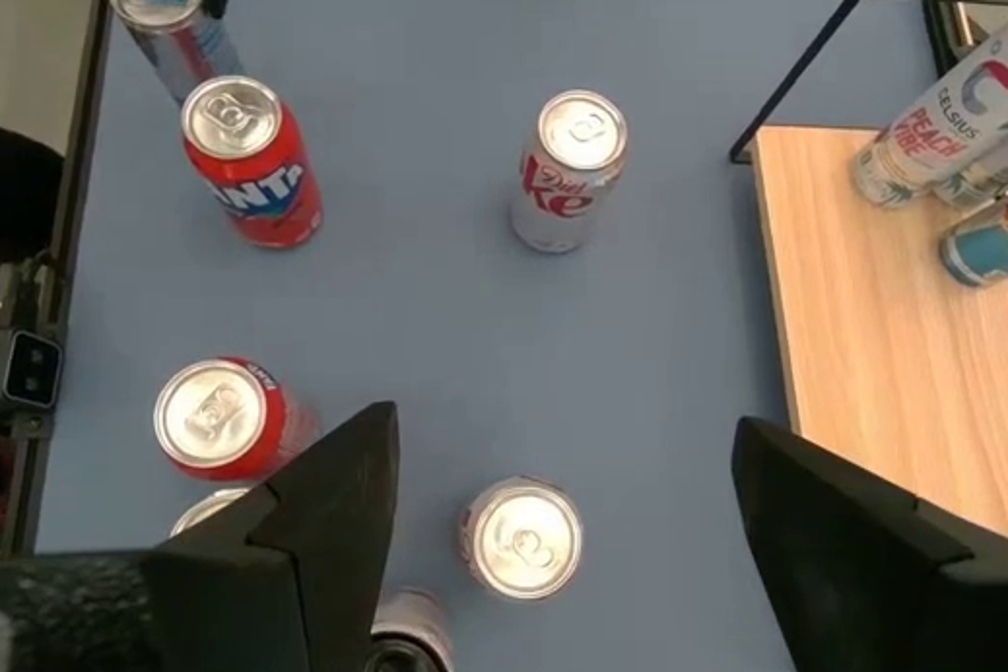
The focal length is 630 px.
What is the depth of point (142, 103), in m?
0.491
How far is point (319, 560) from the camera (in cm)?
6.9
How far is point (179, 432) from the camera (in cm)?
31.6
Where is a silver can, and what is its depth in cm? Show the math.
Location: (521, 537)
Opposite edges: (521, 478), (521, 599)
Size in pixels = 599 - 478 = 121 px
Real size ≈ 6.0 cm
Distance from the camera = focal length * real size / size in pixels = 630 * 6.0 / 121 = 31.2 cm
